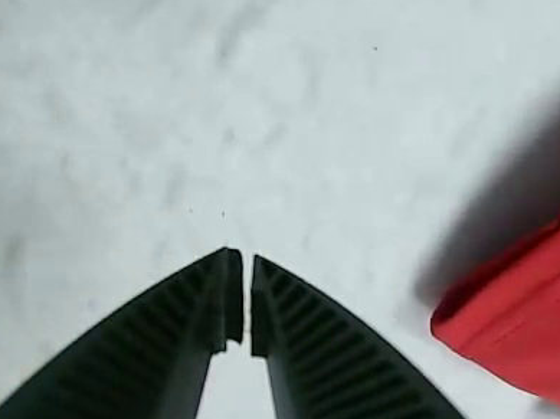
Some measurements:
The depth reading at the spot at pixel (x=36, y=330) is 22.3 cm.
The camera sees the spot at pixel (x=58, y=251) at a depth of 21.1 cm.
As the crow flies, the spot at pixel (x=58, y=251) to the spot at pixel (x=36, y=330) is 3.2 cm.
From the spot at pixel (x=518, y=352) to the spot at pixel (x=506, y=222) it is 4.0 cm.
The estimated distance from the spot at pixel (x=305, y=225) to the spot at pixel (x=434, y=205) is 4.1 cm.
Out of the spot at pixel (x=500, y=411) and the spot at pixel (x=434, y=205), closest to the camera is the spot at pixel (x=434, y=205).
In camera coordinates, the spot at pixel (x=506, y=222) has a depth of 20.9 cm.
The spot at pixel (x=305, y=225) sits 20.8 cm from the camera.
